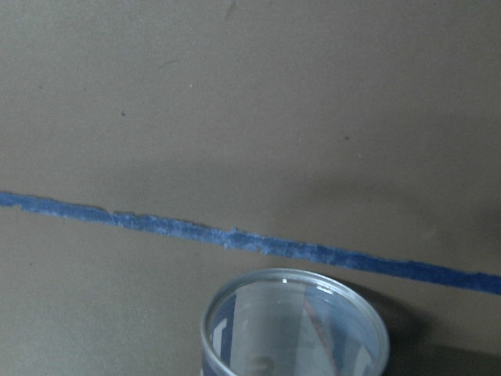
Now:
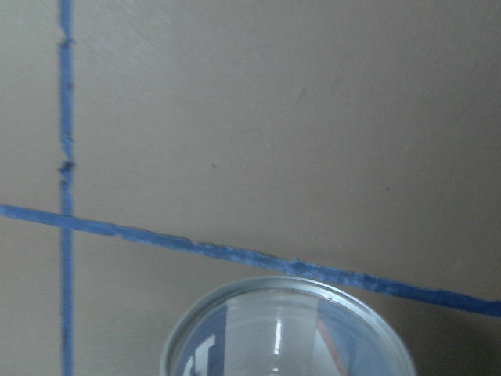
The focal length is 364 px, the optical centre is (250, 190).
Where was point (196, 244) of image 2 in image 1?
[112, 214]
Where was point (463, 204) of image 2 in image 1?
[443, 155]
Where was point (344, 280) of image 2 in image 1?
[294, 252]
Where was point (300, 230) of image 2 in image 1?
[239, 194]
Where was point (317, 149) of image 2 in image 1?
[254, 86]
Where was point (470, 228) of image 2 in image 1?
[450, 185]
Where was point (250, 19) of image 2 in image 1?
out of view
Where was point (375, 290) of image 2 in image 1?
[331, 263]
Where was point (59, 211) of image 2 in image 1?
out of view
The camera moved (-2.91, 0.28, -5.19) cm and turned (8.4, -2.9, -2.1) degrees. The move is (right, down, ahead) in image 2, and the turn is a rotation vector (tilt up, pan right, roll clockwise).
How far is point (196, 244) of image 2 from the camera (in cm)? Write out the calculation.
Same point in image 1: (112, 214)
Lens distortion: small
Corrected for the turn = (112, 214) rotated by (-8.4, 2.9, 2.1) degrees = (128, 263)
Shift in x = 128 - 196 = -68 px
Pixels from centre = 128 - 250 = -122 px
Depth = (focal length * move right - pixels from centre * move ahead) / shift = (364 * (-2.91) - (-122) * (-5.19)) / (-68) = (-1059.24 - 633.18) / (-68) = -1692.42 / (-68) = 24.9 cm
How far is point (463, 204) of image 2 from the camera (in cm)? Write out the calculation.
Same point in image 1: (443, 155)
Lens distortion: small
Corrected for the turn = (443, 155) rotated by (-8.4, 2.9, 2.1) degrees = (467, 216)
Shift in y = 216 - 204 = 12 px
Pixels from centre = 216 - 190 = 26 px
Depth = (focal length * move down - pixels from centre * move ahead) / shift = (364 * 0.28 - 26 * (-5.19)) / 12 = (101.92 - (-134.94)) / 12 = 236.86 / 12 = 19.7 cm
